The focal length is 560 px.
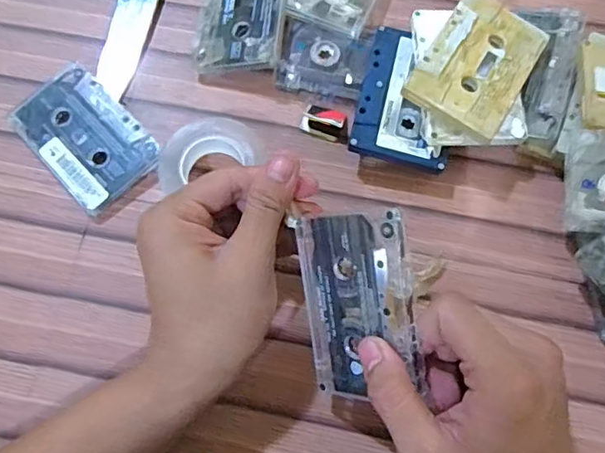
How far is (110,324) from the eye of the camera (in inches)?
13.73

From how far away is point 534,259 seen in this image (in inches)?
14.08

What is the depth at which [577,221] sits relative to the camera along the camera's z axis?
0.35m

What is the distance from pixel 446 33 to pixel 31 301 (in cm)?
31.3

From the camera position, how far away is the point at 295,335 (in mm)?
340

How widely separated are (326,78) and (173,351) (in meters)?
0.21

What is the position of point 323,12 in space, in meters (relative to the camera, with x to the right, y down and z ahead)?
(0.015, -0.153, 0.403)

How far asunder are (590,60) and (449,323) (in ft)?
0.71

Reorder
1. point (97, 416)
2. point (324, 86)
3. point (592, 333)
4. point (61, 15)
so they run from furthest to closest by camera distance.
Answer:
point (61, 15)
point (324, 86)
point (592, 333)
point (97, 416)

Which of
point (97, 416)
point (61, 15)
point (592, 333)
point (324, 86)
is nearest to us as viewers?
point (97, 416)

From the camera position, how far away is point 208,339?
0.912 ft

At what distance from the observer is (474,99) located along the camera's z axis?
348 mm

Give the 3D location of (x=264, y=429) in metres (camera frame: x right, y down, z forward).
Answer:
(-0.022, 0.120, 0.331)

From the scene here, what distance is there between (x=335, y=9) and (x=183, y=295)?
23.7cm

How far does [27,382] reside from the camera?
0.34m

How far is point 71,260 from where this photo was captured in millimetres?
359

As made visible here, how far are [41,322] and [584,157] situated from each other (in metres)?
0.35

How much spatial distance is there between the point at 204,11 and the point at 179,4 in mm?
30

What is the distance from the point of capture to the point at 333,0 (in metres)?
0.40

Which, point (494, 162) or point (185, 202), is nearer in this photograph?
point (185, 202)

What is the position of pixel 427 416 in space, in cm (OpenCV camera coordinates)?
(5.6, 8.5, 25.2)

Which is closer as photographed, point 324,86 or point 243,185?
point 243,185

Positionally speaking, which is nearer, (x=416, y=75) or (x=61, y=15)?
(x=416, y=75)
